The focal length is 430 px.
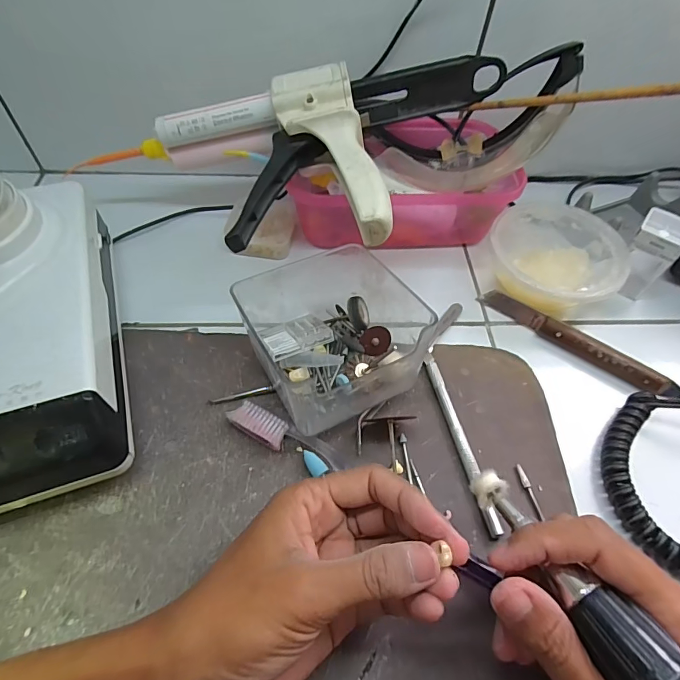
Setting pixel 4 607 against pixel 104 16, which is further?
pixel 104 16

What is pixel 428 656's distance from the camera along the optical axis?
212 mm

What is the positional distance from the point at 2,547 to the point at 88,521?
0.04 m

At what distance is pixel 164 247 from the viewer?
0.38 metres

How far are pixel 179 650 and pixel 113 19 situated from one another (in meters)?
0.72

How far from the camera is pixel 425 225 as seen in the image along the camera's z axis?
1.203ft

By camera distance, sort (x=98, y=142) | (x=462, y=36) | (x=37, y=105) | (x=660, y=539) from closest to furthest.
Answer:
1. (x=660, y=539)
2. (x=462, y=36)
3. (x=37, y=105)
4. (x=98, y=142)

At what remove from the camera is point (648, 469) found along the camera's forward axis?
29.7 cm

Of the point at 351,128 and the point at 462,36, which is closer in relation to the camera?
the point at 351,128

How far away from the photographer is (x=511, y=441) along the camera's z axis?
10.92 inches

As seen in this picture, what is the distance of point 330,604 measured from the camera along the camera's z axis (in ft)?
0.55

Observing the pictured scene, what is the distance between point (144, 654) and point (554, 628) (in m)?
0.16

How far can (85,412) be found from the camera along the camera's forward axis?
0.21 meters

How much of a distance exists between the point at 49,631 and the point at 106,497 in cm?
6.5

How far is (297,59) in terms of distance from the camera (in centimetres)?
70.3

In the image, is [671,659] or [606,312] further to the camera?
[606,312]

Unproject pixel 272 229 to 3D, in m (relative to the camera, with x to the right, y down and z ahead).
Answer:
(-0.059, -0.097, 0.371)

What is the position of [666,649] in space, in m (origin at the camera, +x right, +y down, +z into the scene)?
(0.115, 0.109, 0.151)

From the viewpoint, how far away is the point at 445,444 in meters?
0.28

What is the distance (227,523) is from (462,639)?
0.14m

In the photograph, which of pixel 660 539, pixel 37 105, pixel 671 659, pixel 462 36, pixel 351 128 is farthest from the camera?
pixel 37 105

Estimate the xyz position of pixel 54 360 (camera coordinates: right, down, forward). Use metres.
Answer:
(-0.148, 0.011, 0.221)

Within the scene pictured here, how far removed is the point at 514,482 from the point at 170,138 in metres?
0.34
